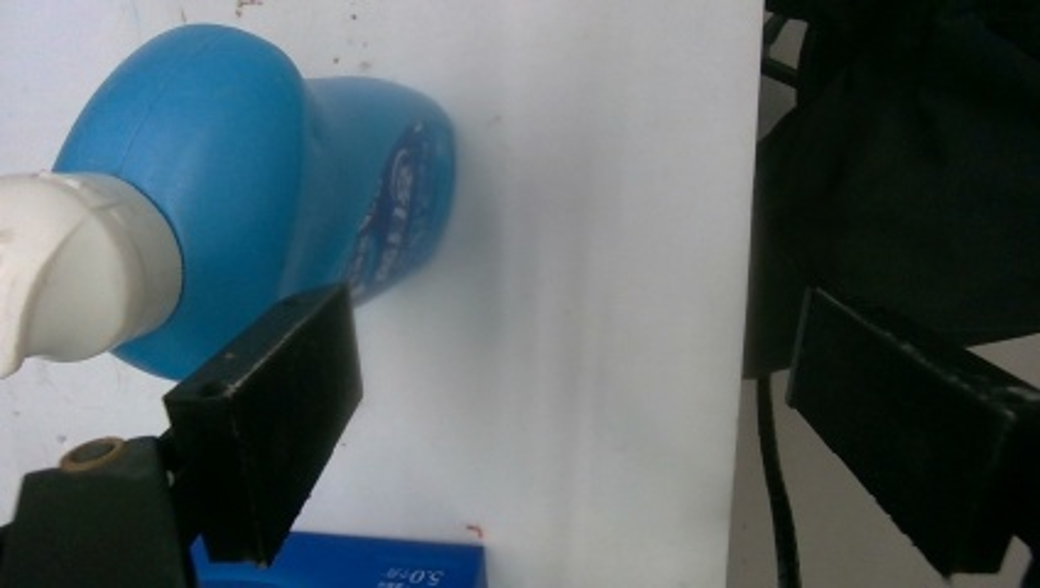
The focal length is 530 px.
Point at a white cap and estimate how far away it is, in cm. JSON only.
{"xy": [89, 243], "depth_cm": 8.7}
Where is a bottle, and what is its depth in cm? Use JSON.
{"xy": [253, 177], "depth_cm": 11.0}
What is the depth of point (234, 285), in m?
0.112
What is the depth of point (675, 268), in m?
0.266
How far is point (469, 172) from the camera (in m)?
0.265
